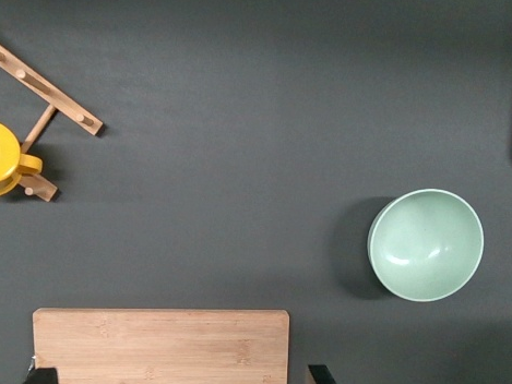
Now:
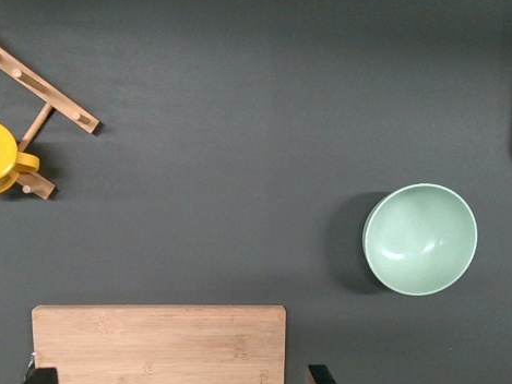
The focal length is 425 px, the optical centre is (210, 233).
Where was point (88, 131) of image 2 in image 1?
[92, 133]
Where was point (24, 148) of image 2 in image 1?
[27, 150]
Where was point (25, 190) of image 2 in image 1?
[27, 192]
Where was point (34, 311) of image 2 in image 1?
[35, 314]
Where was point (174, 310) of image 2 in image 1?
[176, 314]
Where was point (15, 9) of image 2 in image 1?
[19, 9]
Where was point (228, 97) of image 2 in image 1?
[233, 100]
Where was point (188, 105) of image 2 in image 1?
[192, 107]
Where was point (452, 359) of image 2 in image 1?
[456, 365]
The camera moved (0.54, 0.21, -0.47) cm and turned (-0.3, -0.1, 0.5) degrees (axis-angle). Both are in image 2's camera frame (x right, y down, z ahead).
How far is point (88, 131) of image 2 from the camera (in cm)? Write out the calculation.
Same point in image 1: (92, 133)
Lens distortion: small
With the camera's turn undone = (92, 133) rotated by (0.3, 0.1, -0.5) degrees = (92, 132)
Parallax in x = 92 − 88 = 4 px, too small to triangulate
Depth ≈ 53.0 cm
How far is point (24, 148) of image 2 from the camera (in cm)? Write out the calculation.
Same point in image 1: (27, 150)
Lens distortion: small
With the camera's turn undone = (27, 150) rotated by (0.3, 0.1, -0.5) degrees = (27, 149)
Parallax in x = 27 − 24 = 3 px, too small to triangulate
Depth ≈ 52.5 cm
